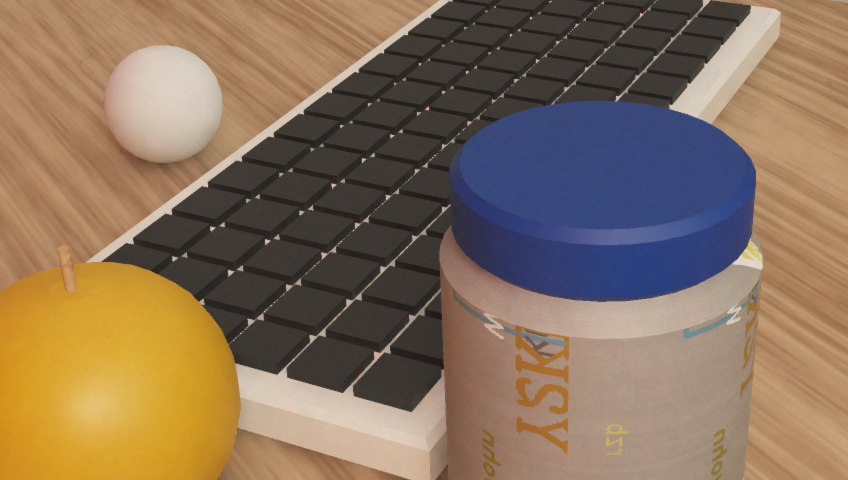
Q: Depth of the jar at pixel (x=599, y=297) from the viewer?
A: 26.2cm.
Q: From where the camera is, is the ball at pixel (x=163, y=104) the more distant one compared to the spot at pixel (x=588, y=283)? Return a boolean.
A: True
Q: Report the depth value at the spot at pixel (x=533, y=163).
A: 28.0cm.
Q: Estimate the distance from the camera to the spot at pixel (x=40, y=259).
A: 44.9cm.
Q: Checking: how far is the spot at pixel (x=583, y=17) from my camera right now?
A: 56.5cm.
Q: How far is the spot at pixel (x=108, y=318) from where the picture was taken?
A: 30.7cm.
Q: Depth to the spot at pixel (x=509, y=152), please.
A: 28.5cm.
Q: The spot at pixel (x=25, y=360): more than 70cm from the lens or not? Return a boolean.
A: False
